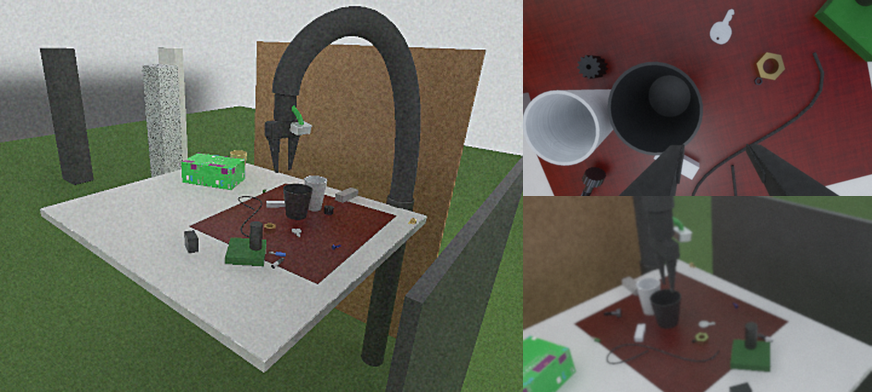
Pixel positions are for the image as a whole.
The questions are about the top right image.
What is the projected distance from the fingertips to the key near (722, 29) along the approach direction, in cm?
14.9 centimeters
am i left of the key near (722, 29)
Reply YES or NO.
YES
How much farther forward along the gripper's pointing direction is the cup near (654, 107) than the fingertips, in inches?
5.8 inches
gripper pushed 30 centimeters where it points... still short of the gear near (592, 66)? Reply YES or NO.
NO
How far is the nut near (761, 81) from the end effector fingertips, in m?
0.167 meters
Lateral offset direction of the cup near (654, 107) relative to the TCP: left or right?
Left
